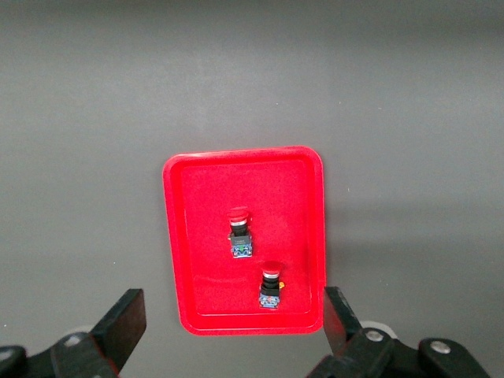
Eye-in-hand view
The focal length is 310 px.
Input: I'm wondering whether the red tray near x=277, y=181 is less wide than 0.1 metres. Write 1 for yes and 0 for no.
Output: 0
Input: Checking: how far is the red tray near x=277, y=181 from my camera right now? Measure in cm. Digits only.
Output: 52.8
